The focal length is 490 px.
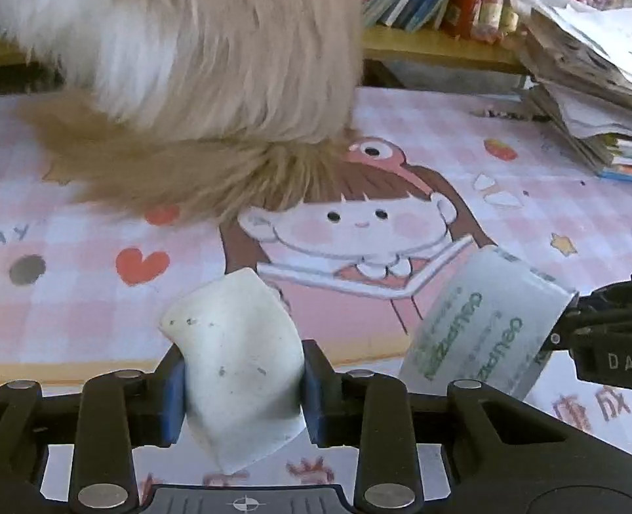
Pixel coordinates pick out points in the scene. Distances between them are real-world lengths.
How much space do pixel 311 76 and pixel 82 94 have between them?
0.17 metres

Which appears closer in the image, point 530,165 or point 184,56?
point 184,56

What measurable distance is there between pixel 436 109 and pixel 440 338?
0.39 metres

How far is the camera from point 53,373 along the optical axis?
22.1 centimetres

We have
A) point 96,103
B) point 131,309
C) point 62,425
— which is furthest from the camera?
point 96,103

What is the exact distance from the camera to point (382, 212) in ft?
1.18

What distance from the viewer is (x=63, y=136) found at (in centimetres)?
33.0

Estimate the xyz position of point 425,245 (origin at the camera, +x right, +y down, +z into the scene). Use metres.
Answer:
(0.077, -0.007, 0.338)

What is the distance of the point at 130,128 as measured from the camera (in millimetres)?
305

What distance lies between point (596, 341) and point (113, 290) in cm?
24.7

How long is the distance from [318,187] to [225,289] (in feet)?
0.75

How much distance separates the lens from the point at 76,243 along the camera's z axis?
289mm

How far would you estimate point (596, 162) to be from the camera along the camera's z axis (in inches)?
18.31

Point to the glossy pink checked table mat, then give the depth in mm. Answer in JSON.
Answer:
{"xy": [542, 201], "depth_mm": 407}

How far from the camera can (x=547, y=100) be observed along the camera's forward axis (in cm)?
53.8

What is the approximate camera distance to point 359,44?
368mm

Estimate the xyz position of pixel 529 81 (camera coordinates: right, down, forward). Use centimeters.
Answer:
(31.5, -24.4, 62.7)

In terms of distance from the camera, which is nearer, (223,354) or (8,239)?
(223,354)
